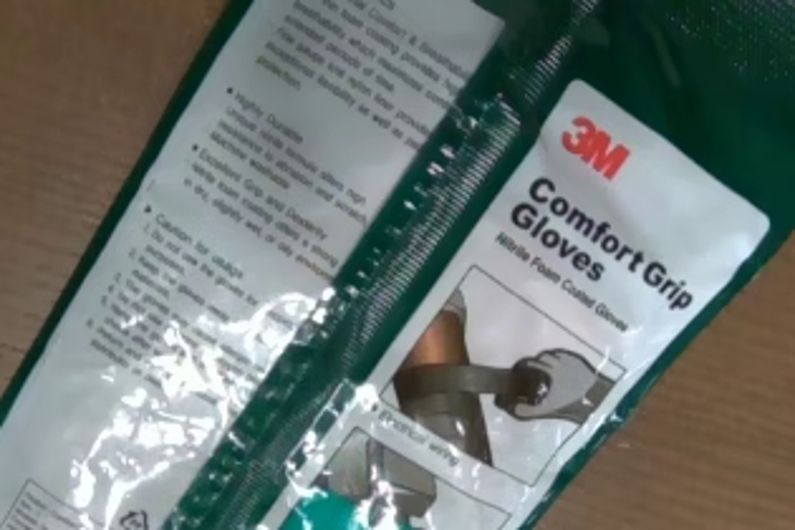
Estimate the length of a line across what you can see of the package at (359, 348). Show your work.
Real size ~ 13.1 cm
Endpoints: (141, 159), (543, 507)
Size in pixels = sqrt((543 - 141)**2 + (507 - 159)**2) = 532 px
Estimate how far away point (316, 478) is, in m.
0.203
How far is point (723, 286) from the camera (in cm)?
19.2
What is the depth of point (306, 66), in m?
0.181
